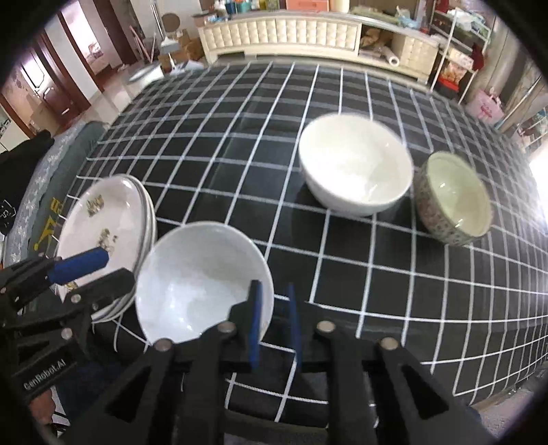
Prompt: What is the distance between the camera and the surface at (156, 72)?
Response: about 102.6cm

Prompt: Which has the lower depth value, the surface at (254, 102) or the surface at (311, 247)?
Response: the surface at (311, 247)

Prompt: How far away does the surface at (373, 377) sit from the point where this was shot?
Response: about 6.0cm

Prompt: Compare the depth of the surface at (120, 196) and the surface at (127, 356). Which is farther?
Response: the surface at (120, 196)

